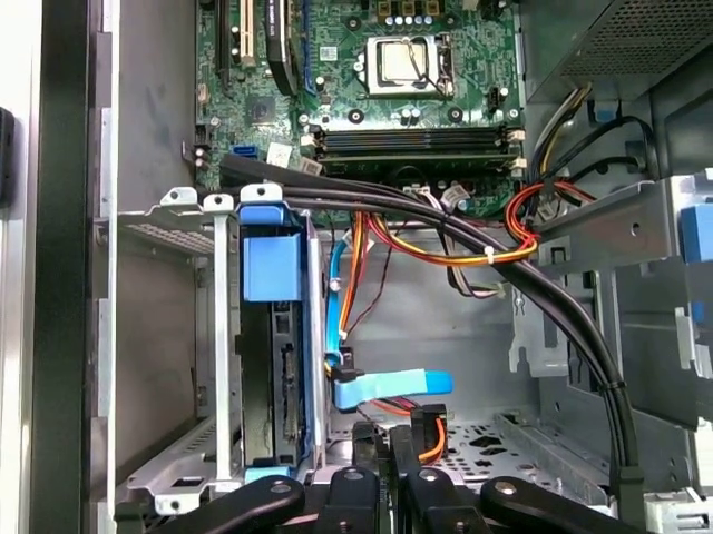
Between the disk at pixel (x=273, y=335) and the blue connector at pixel (x=390, y=387), the nearer to the camera turns out to be the blue connector.
Ranking the surface at (x=651, y=251) and the surface at (x=592, y=452) by depth, the farther comes out as the surface at (x=592, y=452).
Of the surface at (x=143, y=198) and the surface at (x=173, y=134), the one with the larger depth is the surface at (x=173, y=134).
The distance from the camera to the surface at (x=166, y=278) is 10.9 in.
